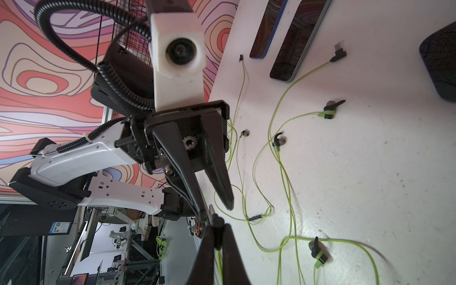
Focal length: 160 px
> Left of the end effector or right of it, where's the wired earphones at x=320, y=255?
Right
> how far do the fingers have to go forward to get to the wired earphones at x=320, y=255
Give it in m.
About 0.06 meters
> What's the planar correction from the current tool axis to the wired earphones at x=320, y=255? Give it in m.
Right: 0.13 meters, down: 0.13 meters
